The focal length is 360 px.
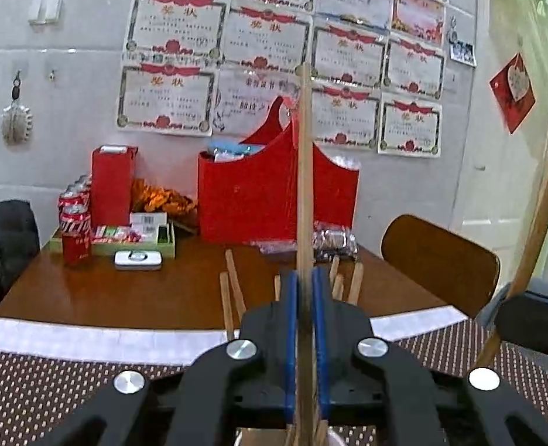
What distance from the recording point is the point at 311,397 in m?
0.11

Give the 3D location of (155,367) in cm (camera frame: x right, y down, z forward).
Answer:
(-15.6, 19.0, 42.8)

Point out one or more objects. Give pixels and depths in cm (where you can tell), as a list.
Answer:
- brown dotted tablecloth (6, 411)
- wooden table (158, 299): 59.6 cm
- pale wooden chopstick (305, 176): 14.3 cm
- red bag (263, 194): 87.9 cm
- wooden chair (439, 264): 90.1 cm

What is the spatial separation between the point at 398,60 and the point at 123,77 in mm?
885

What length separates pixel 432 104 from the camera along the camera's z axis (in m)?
1.18

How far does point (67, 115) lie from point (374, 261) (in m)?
0.92

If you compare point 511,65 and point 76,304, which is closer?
point 76,304

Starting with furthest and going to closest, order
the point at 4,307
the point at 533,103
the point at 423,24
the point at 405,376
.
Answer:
1. the point at 533,103
2. the point at 423,24
3. the point at 4,307
4. the point at 405,376

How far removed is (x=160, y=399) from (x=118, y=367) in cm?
41.1

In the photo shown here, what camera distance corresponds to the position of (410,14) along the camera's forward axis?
1.04m

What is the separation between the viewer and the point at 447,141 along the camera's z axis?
1.25 m

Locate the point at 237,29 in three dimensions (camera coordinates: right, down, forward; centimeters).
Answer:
(-11.3, -54.7, 91.8)

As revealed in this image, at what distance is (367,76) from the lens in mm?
1073

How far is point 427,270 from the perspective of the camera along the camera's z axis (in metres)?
0.93

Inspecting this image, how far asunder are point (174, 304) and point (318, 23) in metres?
0.89

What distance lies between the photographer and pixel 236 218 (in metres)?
0.89

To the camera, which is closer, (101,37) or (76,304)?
(76,304)

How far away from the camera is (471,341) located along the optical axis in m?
0.53
